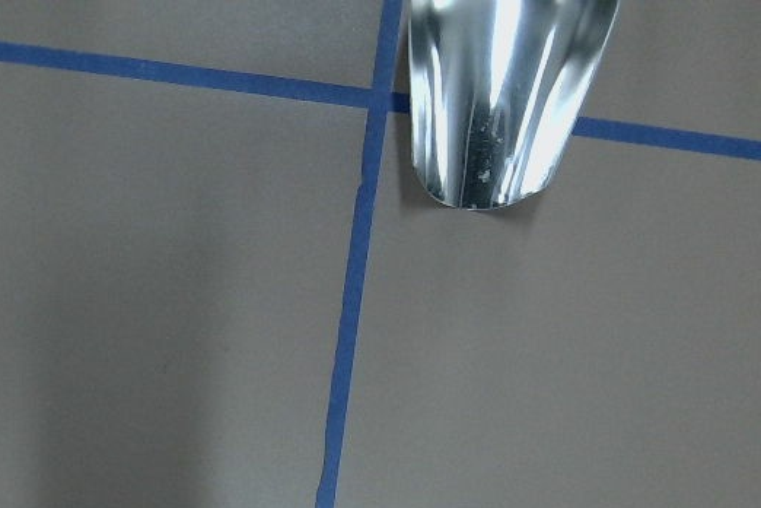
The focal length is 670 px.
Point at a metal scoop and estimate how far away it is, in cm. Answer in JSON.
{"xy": [503, 69], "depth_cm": 32.0}
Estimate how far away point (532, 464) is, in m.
0.359
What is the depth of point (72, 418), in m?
0.357
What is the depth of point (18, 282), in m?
0.353
